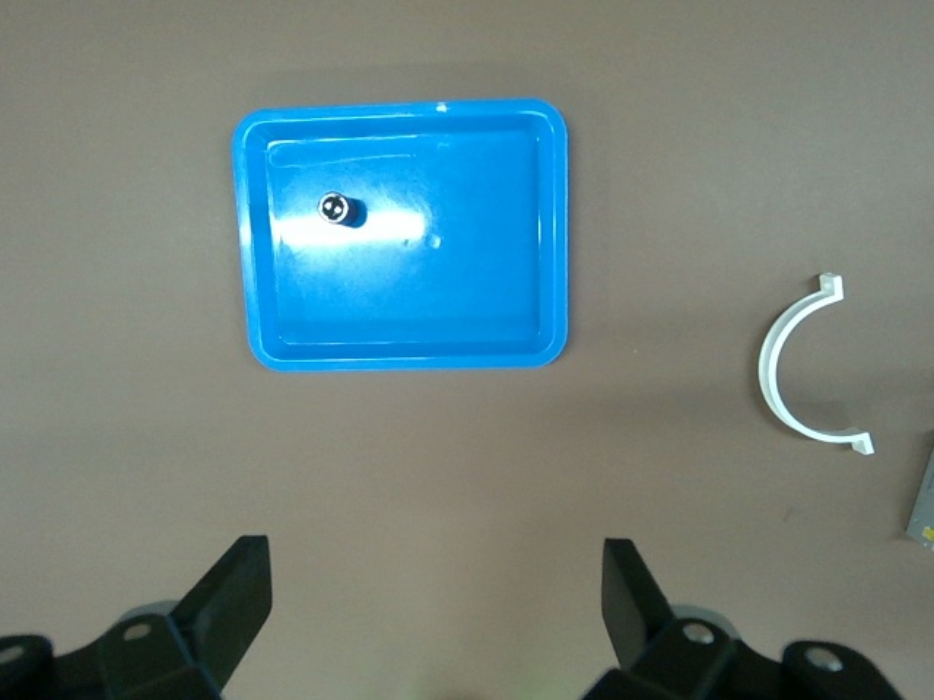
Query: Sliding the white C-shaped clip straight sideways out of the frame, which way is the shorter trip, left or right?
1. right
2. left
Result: 1. right
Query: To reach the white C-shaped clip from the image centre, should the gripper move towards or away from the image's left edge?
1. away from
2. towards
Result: 1. away from
